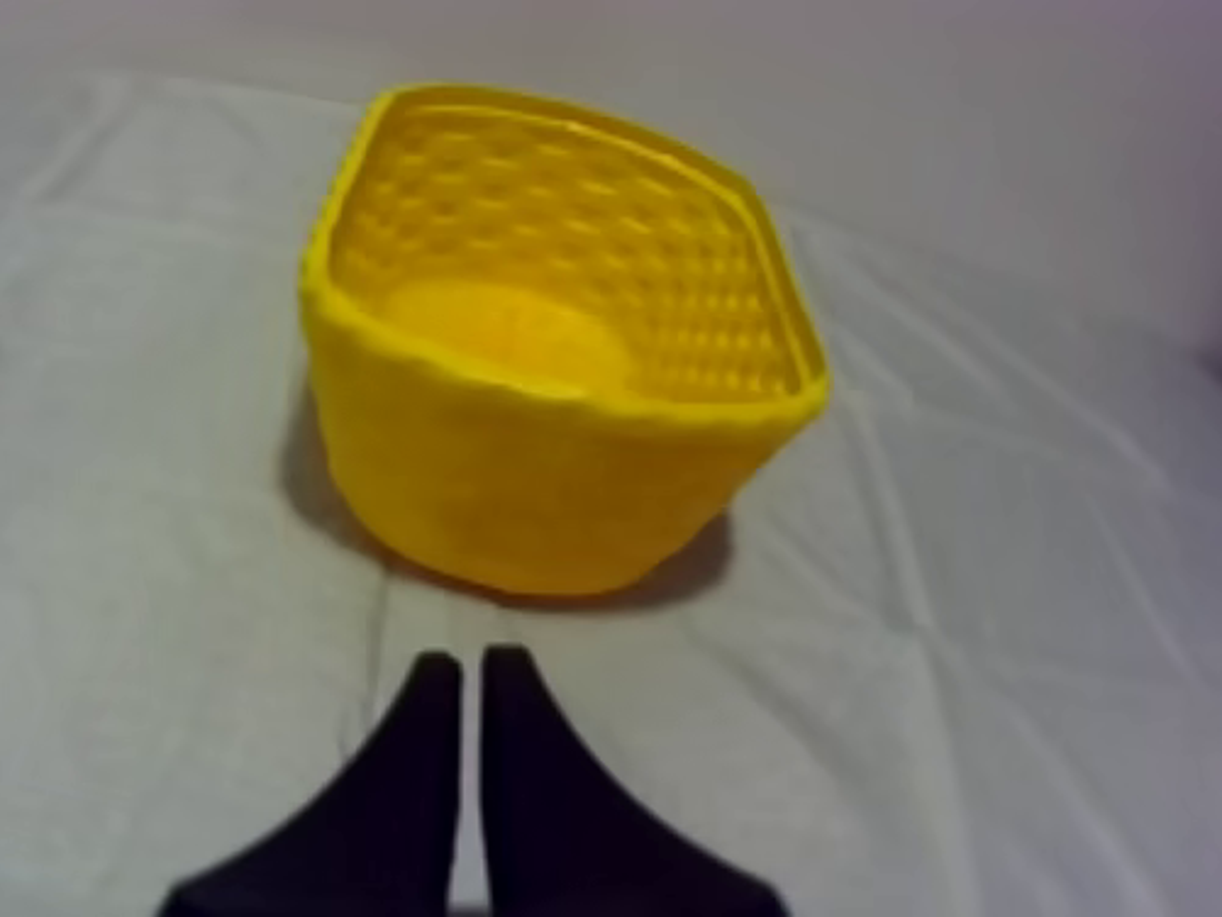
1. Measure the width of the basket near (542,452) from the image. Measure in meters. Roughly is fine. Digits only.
0.16
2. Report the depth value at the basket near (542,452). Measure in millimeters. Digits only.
282
